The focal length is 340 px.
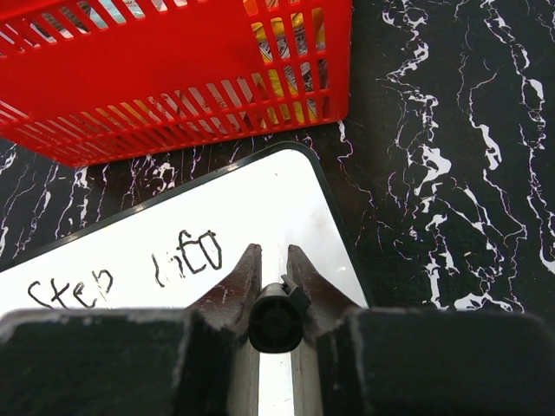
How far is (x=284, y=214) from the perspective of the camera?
0.22m

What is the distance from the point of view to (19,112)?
13.30 inches

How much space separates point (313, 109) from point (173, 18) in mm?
165

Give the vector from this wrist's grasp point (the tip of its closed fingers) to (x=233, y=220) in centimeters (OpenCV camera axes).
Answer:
(-3.0, -1.4, 7.7)

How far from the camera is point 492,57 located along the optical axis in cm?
36.6

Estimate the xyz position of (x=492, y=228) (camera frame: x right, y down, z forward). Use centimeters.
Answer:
(18.9, 1.5, 30.1)

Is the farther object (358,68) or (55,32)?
(358,68)

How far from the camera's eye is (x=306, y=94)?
32.7cm

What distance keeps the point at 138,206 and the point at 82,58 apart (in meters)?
0.14

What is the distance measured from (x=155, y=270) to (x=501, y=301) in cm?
27.5

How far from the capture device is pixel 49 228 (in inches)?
17.34

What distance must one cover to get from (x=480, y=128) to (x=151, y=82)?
0.32 m

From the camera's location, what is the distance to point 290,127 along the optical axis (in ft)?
1.25

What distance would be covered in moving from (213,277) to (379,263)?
160 millimetres

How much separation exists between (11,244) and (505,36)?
0.66 meters

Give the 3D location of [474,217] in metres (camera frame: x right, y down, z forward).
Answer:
(0.177, 0.005, 0.308)

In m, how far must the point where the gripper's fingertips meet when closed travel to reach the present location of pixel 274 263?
0.08

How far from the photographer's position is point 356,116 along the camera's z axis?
0.38 meters

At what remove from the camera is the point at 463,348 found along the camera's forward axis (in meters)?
0.03

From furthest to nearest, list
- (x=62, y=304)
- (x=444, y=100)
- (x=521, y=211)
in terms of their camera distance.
1. (x=444, y=100)
2. (x=521, y=211)
3. (x=62, y=304)

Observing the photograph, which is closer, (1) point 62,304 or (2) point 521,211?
(1) point 62,304

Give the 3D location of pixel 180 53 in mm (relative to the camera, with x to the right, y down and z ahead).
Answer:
(-80, -127, 271)

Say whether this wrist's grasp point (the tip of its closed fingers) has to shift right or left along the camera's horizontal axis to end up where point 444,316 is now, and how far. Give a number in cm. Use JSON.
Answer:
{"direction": "right", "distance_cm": 1.8}

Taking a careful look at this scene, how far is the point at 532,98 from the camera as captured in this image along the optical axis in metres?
0.34

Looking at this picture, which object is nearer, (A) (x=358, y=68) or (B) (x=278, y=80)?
(B) (x=278, y=80)

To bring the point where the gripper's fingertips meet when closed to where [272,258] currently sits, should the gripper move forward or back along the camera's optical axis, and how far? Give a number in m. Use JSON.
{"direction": "forward", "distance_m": 0.080}

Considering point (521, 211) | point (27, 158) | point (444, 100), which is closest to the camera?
point (521, 211)
